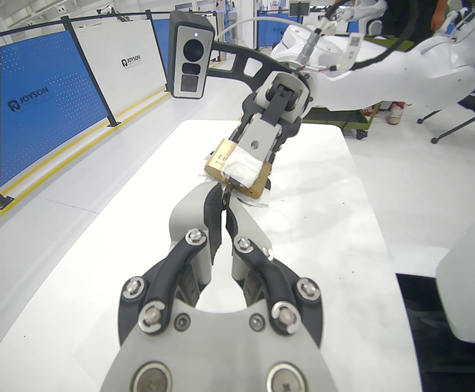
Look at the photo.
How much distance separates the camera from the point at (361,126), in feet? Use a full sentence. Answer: The point at (361,126) has a depth from the camera of 5.3 feet.
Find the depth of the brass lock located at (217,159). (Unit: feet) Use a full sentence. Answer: The brass lock located at (217,159) appears at a camera distance of 0.4 feet.
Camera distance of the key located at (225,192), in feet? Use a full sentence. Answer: The key located at (225,192) is at a depth of 0.4 feet.
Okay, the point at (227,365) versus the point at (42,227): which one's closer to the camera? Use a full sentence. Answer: Depth-wise, of the point at (227,365) and the point at (42,227), the nearer is the point at (227,365).
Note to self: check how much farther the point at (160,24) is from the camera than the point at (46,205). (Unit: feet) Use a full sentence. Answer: The depth of the point at (160,24) minus the depth of the point at (46,205) comes out to 4.2 feet.
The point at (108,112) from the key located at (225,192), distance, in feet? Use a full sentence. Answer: The distance separating the point at (108,112) and the key located at (225,192) is roughly 9.0 feet.
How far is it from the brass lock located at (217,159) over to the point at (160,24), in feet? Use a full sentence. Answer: The 3D distance between the brass lock located at (217,159) and the point at (160,24) comes to 12.6 feet.
